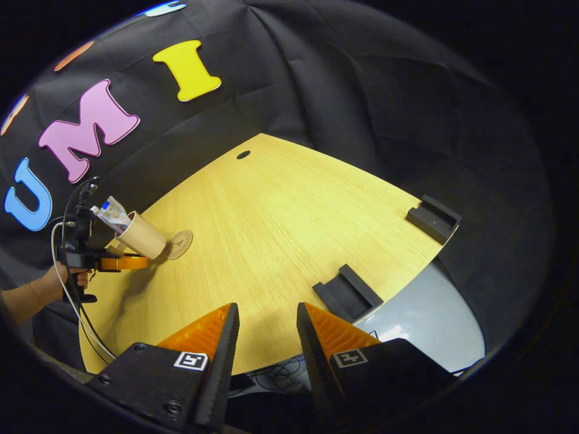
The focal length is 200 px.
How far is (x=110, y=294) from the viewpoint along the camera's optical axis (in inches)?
13.63

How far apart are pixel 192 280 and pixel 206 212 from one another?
0.693ft

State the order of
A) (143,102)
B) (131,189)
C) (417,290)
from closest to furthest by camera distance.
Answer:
(143,102) → (131,189) → (417,290)

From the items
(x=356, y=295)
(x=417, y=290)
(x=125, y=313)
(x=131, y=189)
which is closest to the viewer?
(x=356, y=295)

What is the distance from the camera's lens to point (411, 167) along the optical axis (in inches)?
19.00

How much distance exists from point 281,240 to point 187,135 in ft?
1.901

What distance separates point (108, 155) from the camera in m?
0.417

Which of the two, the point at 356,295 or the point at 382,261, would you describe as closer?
the point at 356,295

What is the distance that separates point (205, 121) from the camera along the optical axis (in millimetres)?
575

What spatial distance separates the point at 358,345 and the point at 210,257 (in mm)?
323

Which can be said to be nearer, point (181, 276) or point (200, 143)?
point (181, 276)

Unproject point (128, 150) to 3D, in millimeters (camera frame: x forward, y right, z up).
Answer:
(464, -547, 274)

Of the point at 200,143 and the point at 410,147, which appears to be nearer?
the point at 410,147

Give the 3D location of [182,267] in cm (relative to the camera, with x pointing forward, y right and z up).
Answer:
(34.0, -21.6, -11.9)

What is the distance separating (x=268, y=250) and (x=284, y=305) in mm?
110

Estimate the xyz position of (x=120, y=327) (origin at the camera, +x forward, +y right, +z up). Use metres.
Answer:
(0.254, -0.395, -0.306)

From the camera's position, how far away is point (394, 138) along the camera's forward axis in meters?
0.461

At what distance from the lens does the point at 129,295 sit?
12.73 inches

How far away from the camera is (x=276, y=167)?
0.492 metres

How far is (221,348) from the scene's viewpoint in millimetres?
75

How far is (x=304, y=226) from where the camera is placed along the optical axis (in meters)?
0.316

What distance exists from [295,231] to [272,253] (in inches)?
2.21
